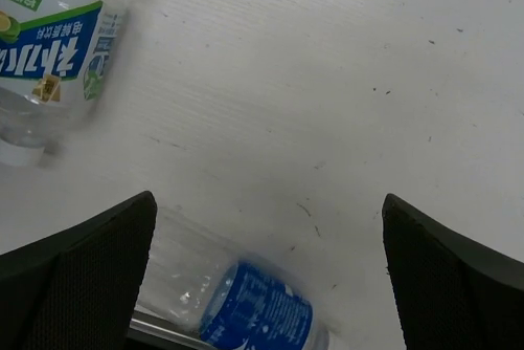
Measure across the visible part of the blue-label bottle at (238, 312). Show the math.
Actual size ≈ 6.6 cm
Edges: (218, 348), (263, 270)
Size in pixels = sqrt((263 - 218)^2 + (348 - 270)^2) = 90 px
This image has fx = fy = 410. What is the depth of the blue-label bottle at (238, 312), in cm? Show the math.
Depth = focal length * actual size / size in pixels = 410 * 6.6 / 90 = 30.1 cm
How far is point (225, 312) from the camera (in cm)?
29.4
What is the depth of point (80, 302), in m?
0.097
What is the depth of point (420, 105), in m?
0.318
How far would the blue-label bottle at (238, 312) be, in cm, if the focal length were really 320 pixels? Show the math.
Depth = focal length * actual size / size in pixels = 320 * 6.6 / 90 = 23.5 cm
